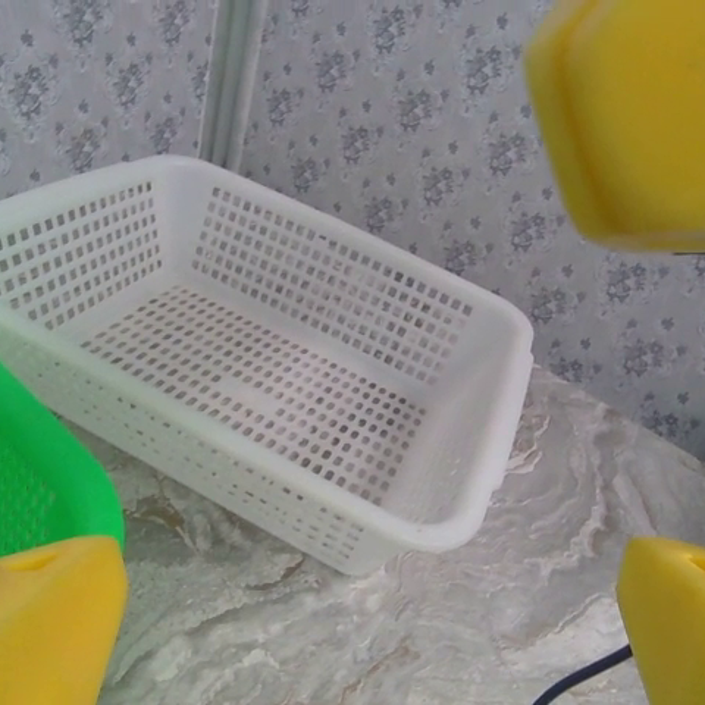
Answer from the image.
Is the white basket seen at column 328, row 369 further left than the gripper is? Reply YES or NO.
YES.
Determine the axial distance between the fingertips and the white basket seen at column 328, row 369. Measure in inches. Answer in a sentence.
Looking down the gripper's axis, the fingertips are behind the white basket seen at column 328, row 369 by 14.5 inches.
